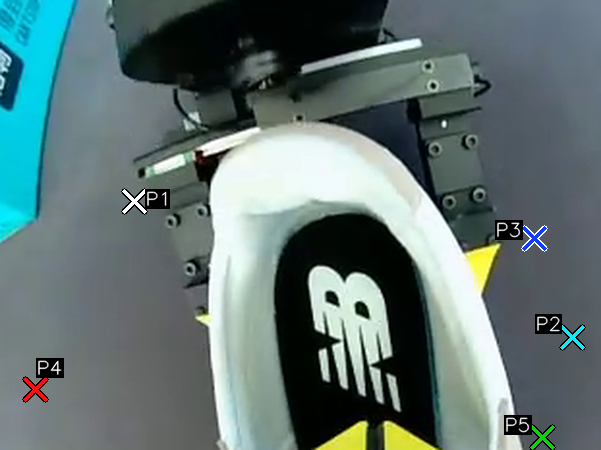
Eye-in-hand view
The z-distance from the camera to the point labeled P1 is 24.6 cm.
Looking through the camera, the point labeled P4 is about 23.2 cm away.
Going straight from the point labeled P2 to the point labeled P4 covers 34.1 cm.
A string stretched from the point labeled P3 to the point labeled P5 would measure 10.1 cm.
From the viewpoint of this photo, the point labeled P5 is 15.1 cm away.
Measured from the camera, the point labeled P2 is 16.1 cm away.
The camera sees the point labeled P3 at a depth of 18.0 cm.
